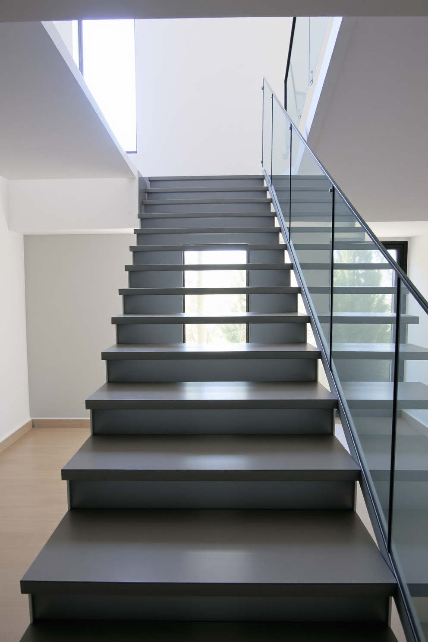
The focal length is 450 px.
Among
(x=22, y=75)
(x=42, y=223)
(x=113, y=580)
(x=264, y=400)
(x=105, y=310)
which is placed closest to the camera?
(x=113, y=580)

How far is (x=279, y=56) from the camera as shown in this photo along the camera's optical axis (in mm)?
6395

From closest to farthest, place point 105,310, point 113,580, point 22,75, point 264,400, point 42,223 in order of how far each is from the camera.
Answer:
point 113,580, point 264,400, point 22,75, point 42,223, point 105,310

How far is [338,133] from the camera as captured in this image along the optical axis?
11.9ft

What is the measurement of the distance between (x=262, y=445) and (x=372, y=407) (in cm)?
56

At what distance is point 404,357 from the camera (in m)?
1.46

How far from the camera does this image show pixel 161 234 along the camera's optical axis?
3.80 m

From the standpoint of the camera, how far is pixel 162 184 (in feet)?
15.9

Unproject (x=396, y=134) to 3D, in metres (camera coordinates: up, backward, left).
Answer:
(1.40, -3.40, -1.37)

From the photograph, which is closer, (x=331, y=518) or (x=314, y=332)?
(x=331, y=518)

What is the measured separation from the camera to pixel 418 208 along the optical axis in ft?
16.6

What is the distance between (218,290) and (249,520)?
5.29 ft

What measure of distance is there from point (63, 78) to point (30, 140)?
1.11m

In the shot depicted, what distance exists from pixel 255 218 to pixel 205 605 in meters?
3.17

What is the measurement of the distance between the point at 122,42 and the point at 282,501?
686cm

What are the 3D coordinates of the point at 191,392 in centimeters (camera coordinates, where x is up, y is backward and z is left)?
(-36, -225, 11)

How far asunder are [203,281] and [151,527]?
470 cm

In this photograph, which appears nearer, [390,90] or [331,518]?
[331,518]

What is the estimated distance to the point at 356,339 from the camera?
1928mm

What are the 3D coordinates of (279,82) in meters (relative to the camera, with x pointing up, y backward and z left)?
(3.39, -6.45, -0.94)

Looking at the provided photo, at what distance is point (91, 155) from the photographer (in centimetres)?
395

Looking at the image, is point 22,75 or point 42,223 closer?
point 22,75

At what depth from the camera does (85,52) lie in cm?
651
